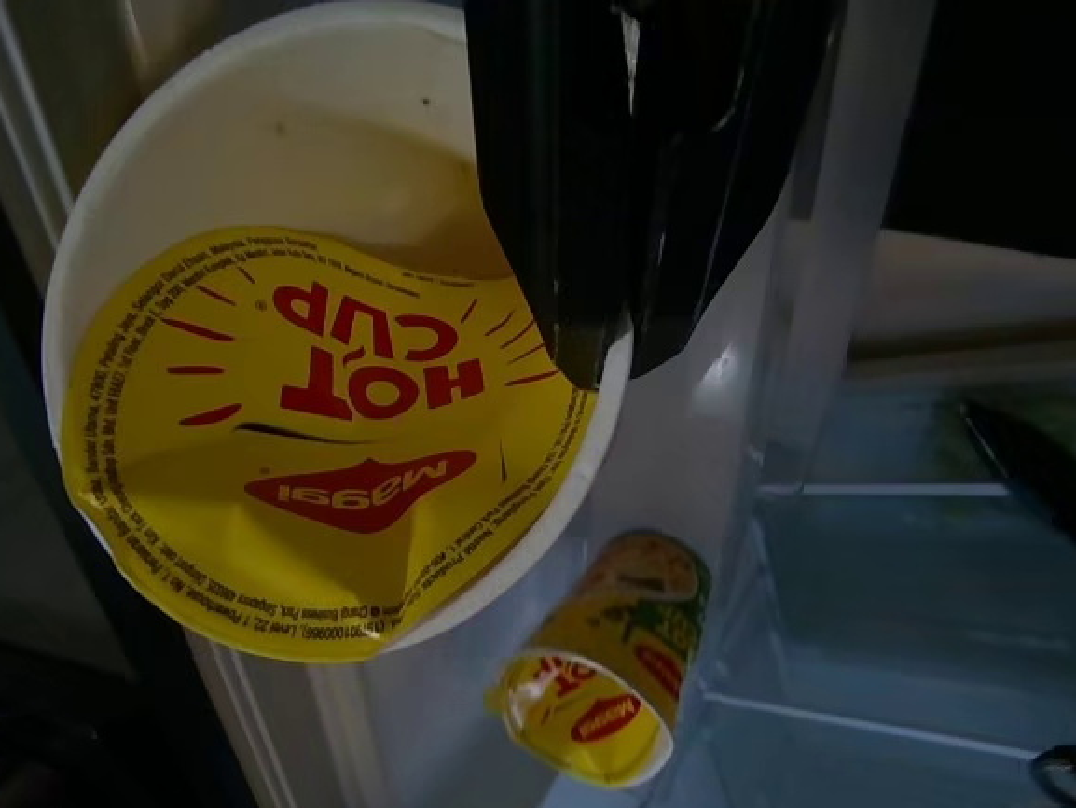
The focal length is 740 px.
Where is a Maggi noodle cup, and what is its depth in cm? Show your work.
Pixel: (586, 698)
Edge pixels: (548, 760), (706, 568)
Apparent span = sqrt((706 - 548)^2 + (760 - 568)^2) = 249 px
Physical span ≈ 12.1 cm
Depth = focal length * physical span / apparent span = 740 * 12.1 / 249 = 36.0 cm
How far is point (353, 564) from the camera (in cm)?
10.7
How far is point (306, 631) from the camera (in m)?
0.099
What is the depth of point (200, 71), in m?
0.122
